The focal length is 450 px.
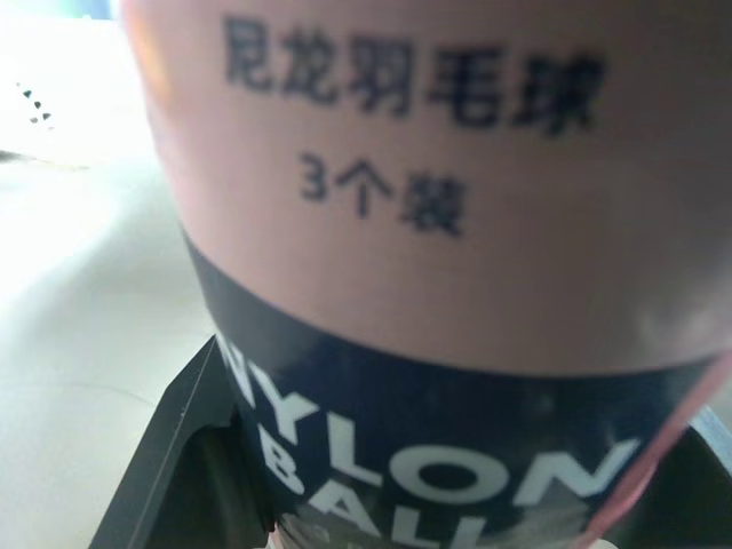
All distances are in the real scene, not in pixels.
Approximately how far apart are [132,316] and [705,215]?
0.576 ft

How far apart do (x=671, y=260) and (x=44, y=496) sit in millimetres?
141

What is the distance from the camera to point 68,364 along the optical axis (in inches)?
5.83

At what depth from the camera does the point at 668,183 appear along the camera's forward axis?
0.04 m

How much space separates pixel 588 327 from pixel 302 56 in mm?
37

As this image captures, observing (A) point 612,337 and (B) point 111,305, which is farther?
(B) point 111,305

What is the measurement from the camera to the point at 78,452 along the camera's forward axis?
0.12 meters

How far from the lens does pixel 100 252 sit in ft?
0.67

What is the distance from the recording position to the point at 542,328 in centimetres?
4.5

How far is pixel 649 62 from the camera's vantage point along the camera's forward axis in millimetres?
34

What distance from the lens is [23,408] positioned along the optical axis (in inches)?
5.25

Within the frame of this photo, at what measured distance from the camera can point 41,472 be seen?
0.380 ft

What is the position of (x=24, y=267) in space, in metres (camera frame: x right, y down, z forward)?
(-0.150, -0.003, 0.194)

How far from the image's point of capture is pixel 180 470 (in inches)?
2.26

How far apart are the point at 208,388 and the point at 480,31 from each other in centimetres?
5.7

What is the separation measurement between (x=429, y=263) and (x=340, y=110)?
0.053 ft

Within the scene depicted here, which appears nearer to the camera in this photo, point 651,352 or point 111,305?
point 651,352

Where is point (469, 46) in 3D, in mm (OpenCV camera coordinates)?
(8, -18, 35)

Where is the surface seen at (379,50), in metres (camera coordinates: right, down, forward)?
(0.001, -0.018, 0.036)

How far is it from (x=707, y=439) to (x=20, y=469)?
0.15 meters

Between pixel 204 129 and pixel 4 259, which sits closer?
pixel 204 129
